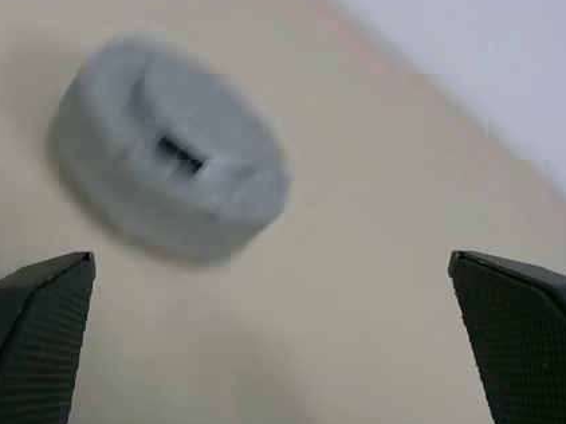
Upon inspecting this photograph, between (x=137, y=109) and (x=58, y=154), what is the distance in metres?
0.034

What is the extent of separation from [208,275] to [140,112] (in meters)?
0.065

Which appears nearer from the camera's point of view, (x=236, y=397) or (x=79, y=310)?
(x=79, y=310)

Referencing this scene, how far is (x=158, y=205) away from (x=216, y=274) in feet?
0.138

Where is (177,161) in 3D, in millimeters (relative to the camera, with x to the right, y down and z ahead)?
(-35, -17, 175)

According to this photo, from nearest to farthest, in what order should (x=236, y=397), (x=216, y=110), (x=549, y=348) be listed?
1. (x=549, y=348)
2. (x=236, y=397)
3. (x=216, y=110)

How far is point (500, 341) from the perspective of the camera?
88 millimetres

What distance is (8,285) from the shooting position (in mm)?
73

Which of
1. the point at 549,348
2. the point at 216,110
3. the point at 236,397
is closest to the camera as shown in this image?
the point at 549,348

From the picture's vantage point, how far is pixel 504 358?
0.283ft

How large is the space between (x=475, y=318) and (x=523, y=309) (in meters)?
0.016

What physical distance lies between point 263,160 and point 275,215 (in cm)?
2.2

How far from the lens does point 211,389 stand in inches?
6.30

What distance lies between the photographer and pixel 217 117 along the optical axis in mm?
199

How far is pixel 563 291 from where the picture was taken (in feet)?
0.252

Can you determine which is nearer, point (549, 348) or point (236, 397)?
point (549, 348)

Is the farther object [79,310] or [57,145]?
[57,145]

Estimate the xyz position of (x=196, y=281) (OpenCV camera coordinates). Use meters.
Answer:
(-0.032, 0.025, 0.191)

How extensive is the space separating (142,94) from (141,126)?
0.012 m

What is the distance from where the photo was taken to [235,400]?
165mm

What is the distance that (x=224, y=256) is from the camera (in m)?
0.207

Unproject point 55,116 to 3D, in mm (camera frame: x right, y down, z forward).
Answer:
(-86, -36, 194)

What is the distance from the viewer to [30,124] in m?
0.182
